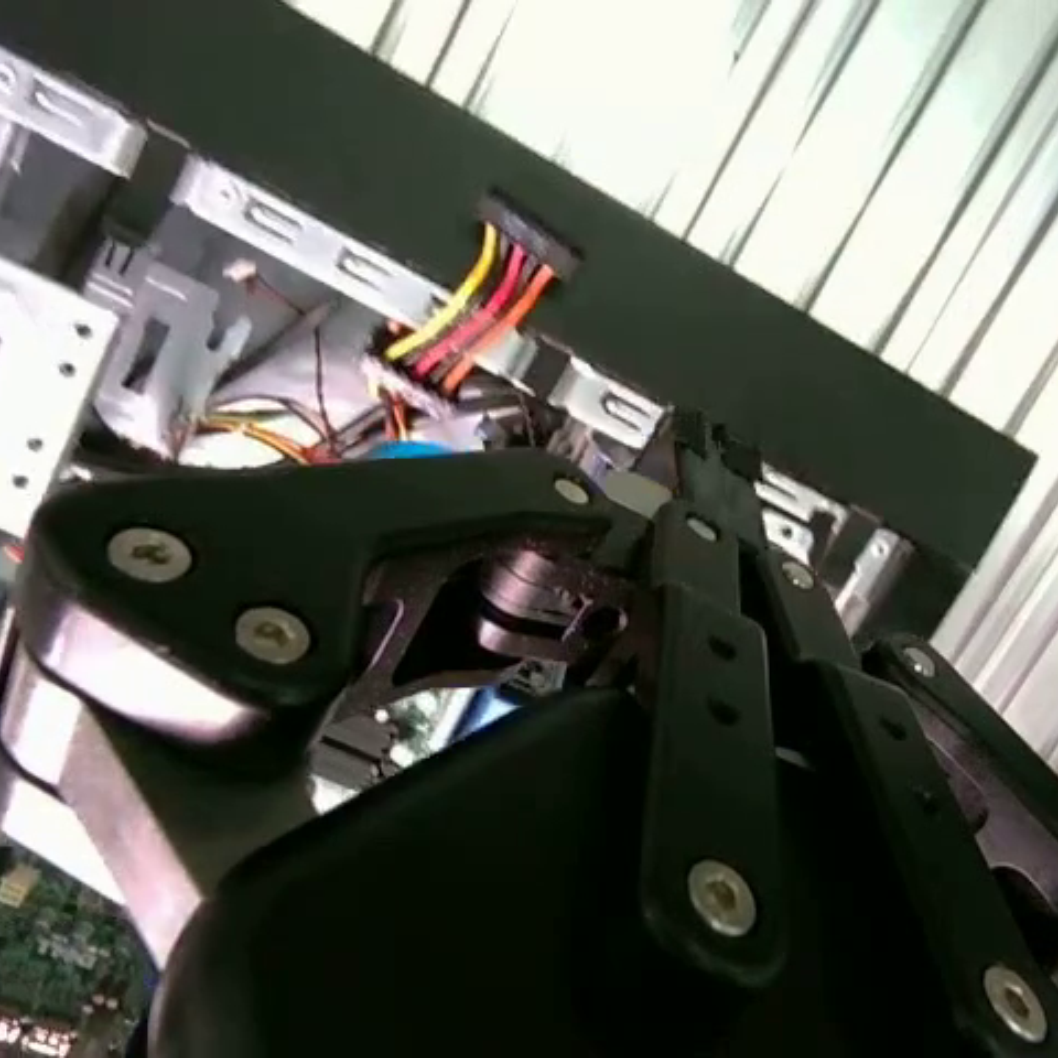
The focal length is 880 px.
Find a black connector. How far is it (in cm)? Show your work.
Location: (525, 232)
Opposite edges: (484, 201), (574, 269)
Span in the image = √((574 − 484)² + (269 − 201)²) = 113 px
Physical span ≈ 2.3 cm
Distance = focal length × physical span / span in the image = 880 × 2.3 / 113 = 17.9 cm
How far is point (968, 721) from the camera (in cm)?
11.2
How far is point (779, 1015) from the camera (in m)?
0.064
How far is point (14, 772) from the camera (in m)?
0.077
